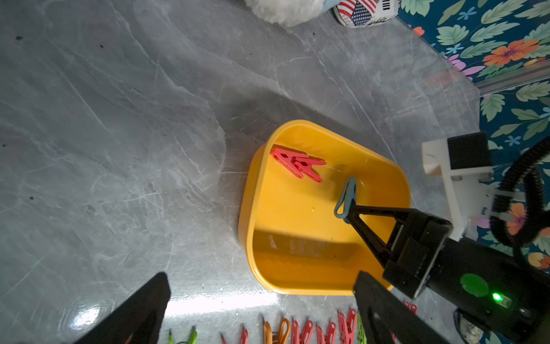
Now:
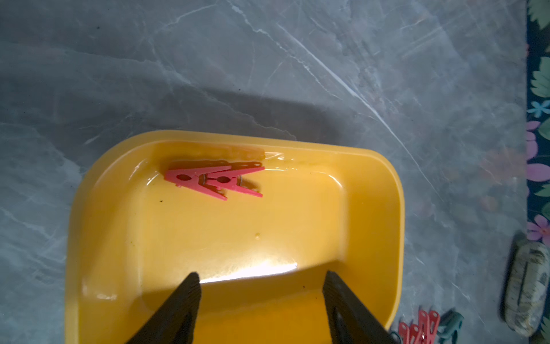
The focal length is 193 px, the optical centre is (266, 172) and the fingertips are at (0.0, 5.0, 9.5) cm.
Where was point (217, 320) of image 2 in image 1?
[284, 259]
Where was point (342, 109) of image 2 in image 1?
[370, 140]
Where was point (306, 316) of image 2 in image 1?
[333, 274]
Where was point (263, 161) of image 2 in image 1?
[326, 159]
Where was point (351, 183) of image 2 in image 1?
[373, 188]
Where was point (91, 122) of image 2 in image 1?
[236, 107]
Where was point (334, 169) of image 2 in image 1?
[364, 175]
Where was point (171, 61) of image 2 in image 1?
[283, 83]
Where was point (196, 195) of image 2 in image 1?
[287, 169]
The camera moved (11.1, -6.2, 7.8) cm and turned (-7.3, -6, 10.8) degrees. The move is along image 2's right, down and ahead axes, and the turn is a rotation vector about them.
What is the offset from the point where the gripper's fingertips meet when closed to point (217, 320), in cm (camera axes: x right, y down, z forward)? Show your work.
Same point in image 1: (284, 259)
Lens distortion: small
Corrected for the turn = (284, 259) rotated by (7.3, 6, -10.8) degrees = (317, 226)
Parallax in x = 317 - 217 = 100 px
Pixels from centre = 317 - 266 = 51 px
Depth = (focal length * move right - pixels from centre * move ahead) / parallax = (193 * 11.1 - 51 * 7.8) / 100 = (2142.3 - 397.8) / 100 = 1744.5 / 100 = 17.4 cm
Right of the camera ~ -4.4 cm
Down from the camera ~ 12.5 cm
Offset = (right, down, depth) - fingertips = (-4.4, 12.5, 17.4) - (0.0, 5.0, 9.5) = (-4.4, 7.5, 7.9) cm
Would the fingertips close on that exact spot? no
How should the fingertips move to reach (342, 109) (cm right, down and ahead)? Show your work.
Same point in image 1: (370, 140)
Lens distortion: small
Corrected for the turn = (370, 140) rotated by (7.3, 6, -10.8) degrees = (391, 88)
Parallax in x = 391 - 342 = 49 px
Pixels from centre = 391 - 266 = 125 px
Depth = (focal length * move right - pixels from centre * move ahead) / parallax = (193 * 11.1 - 125 * 7.8) / 49 = (2142.3 - 975) / 49 = 1167.3 / 49 = 23.8 cm
Right of the camera ~ 9.4 cm
Down from the camera ~ -7.3 cm
Offset = (right, down, depth) - fingertips = (9.4, -7.3, 23.8) - (0.0, 5.0, 9.5) = (9.4, -12.3, 14.3) cm
Would the fingertips close on that exact spot? no
